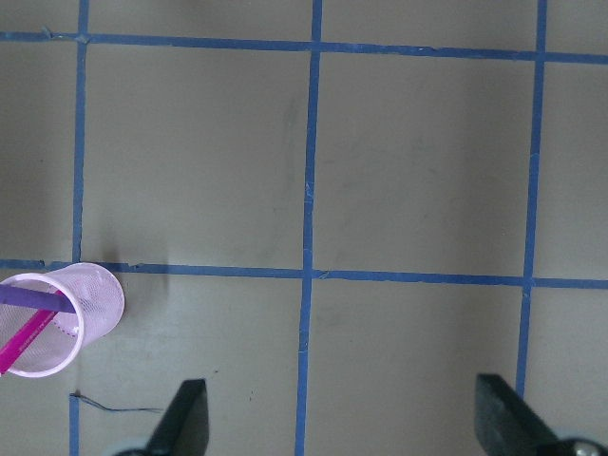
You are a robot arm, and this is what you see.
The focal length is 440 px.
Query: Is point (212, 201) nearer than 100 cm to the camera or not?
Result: Yes
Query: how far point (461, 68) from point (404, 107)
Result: Around 7 cm
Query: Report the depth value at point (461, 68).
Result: Around 47 cm
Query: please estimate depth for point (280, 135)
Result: Around 47 cm
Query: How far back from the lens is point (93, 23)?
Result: Around 46 cm
